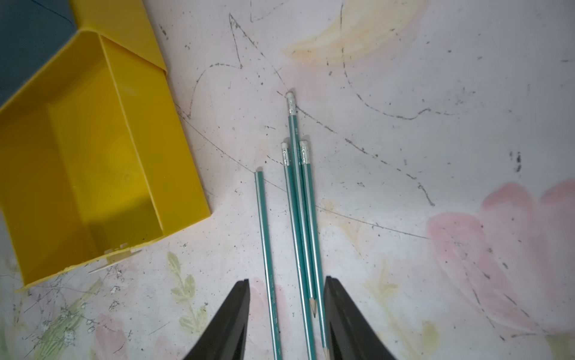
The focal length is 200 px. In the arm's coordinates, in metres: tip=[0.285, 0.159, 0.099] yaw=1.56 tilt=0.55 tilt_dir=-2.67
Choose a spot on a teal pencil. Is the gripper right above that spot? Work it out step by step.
Teal pencil: pixel (260, 193)
Spot straight below the gripper: (311, 240)
Offset right in the image: about -0.047 m
Offset up in the image: about 0.036 m
Image right, in the arm's axes = (cos(yaw), sin(yaw)) = (cos(1.56), sin(1.56)) = (0.011, 1.000)
Image up, in the arm's axes = (-sin(yaw), cos(yaw)) = (-1.000, 0.011)
Move = offset right * image right + offset up * image up = -0.047 * (0.011, 1.000) + 0.036 * (-1.000, 0.011) = (-0.037, -0.047) m
Target = tip + move = (0.285, 0.159) + (-0.037, -0.047) = (0.248, 0.112) m
Distance to move = sqrt((-0.037)^2 + (-0.047)^2) = 0.060 m
Lined up (within 0.02 m)? 0.060 >= 0.02, so no
